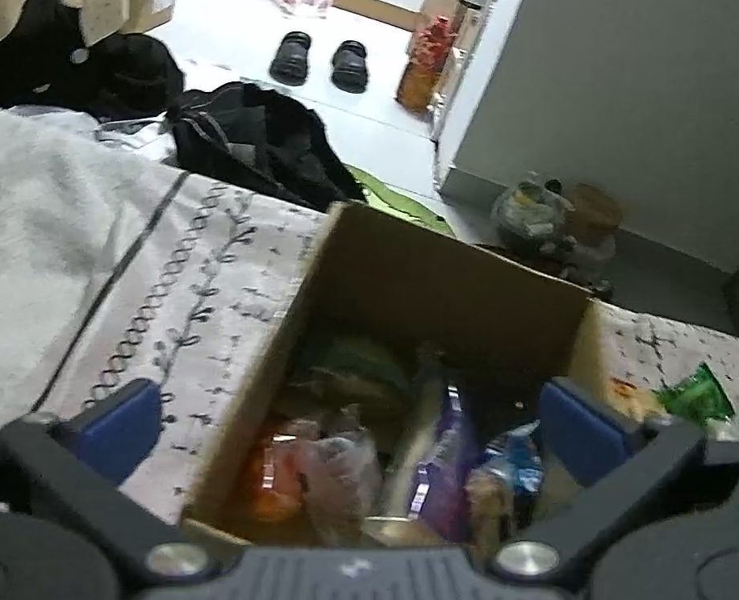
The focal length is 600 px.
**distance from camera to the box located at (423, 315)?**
34.3 cm.

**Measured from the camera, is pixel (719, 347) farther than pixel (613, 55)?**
No.

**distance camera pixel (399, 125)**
164.5 cm.

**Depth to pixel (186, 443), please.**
28.3 cm.

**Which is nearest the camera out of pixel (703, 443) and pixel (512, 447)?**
Pixel (703, 443).

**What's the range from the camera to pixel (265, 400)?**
26.9 cm.

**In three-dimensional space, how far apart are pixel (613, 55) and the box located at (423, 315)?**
112.1 cm.

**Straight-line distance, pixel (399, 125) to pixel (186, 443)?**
148.4 cm.

